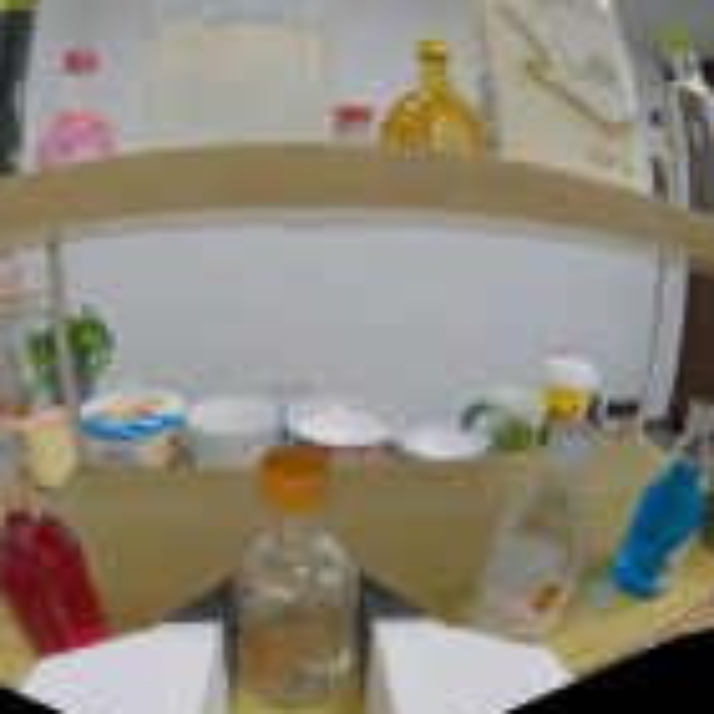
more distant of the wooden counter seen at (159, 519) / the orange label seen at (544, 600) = wooden counter
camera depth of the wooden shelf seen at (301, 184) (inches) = 2.6
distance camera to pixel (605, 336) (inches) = 89.5
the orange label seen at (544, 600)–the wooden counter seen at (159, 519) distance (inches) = 8.1
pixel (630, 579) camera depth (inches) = 6.6
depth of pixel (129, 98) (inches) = 60.4
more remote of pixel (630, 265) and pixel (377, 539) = pixel (630, 265)
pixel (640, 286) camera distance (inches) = 88.3
